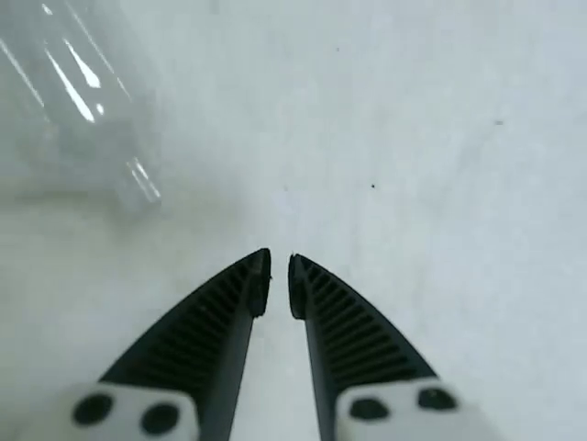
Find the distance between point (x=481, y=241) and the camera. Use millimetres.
About 177 mm from the camera.
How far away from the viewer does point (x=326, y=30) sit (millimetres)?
Depth: 154 mm.
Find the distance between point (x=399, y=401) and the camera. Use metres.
0.077 m from the camera.
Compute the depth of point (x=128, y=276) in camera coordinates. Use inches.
Around 6.5 in.
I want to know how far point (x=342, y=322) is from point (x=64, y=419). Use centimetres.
Somewhere around 6.1 cm.
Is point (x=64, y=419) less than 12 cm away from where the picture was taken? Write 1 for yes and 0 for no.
1
